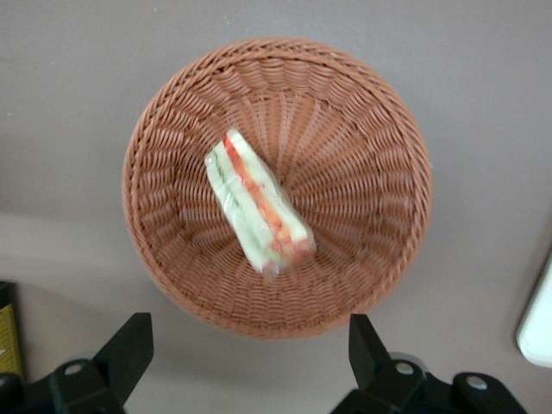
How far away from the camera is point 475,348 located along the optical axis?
41.3 cm

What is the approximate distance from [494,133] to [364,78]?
0.16 m

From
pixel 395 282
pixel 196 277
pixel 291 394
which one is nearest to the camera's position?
pixel 395 282

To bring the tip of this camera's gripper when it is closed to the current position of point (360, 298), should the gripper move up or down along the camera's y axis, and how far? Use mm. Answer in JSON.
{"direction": "down", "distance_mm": 39}

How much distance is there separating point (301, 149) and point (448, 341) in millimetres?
301

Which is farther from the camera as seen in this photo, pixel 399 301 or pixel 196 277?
pixel 399 301

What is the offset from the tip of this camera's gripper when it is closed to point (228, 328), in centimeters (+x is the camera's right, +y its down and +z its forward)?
(-4.0, 7.1, 19.1)

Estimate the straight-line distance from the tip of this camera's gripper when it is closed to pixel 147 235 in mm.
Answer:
213

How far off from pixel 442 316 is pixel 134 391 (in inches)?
16.56

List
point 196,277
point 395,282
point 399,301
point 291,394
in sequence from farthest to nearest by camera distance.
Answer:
point 291,394 → point 399,301 → point 196,277 → point 395,282

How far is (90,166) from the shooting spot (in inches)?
14.65

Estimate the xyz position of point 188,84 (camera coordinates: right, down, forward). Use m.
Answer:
(-0.079, -0.111, 0.292)

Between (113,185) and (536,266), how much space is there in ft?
1.61

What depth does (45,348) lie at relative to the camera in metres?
0.45

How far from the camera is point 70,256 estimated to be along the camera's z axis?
406mm

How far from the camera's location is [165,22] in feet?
1.07

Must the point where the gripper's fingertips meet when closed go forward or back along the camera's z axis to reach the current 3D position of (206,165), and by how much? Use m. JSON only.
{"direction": "forward", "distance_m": 0.160}

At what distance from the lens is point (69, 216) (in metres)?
0.39

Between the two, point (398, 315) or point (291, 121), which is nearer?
point (291, 121)

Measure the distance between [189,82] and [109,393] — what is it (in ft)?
0.86

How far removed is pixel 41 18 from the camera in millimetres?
331

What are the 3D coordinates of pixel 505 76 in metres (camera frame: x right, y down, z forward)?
(0.222, -0.132, 0.325)

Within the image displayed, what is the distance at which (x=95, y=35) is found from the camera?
33.3cm

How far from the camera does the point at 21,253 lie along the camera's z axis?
407 millimetres

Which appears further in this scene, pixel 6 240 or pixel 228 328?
pixel 6 240

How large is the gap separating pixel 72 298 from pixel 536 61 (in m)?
0.58

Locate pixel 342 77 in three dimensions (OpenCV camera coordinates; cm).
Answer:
(5.6, -11.7, 29.2)
